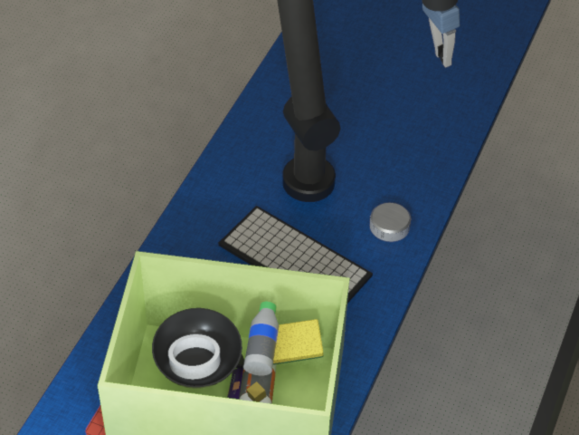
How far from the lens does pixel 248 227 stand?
2736 millimetres

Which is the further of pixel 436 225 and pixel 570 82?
pixel 570 82

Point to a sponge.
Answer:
(298, 342)

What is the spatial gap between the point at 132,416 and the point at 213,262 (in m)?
0.323

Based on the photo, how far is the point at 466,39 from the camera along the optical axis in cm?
315.8

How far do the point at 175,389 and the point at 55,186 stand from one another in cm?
154.8

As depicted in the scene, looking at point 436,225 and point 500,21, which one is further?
point 500,21

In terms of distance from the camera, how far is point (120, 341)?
7.658 feet

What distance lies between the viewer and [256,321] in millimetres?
2343

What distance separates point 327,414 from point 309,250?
0.561 metres

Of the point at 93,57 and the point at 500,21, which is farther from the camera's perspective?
the point at 93,57

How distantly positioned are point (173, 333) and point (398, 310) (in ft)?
1.634

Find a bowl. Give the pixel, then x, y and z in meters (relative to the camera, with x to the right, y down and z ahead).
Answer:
(197, 355), at (-0.167, 0.251, 2.370)

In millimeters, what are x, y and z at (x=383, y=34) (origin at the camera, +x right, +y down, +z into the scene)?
(227, -443, 3162)

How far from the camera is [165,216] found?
2.771 m

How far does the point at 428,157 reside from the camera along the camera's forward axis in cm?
289.9

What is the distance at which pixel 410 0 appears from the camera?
10.659 ft

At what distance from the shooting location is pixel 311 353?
2361 mm

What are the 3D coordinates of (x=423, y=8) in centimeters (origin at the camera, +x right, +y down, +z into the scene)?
(27.4, -42.5, 265.5)
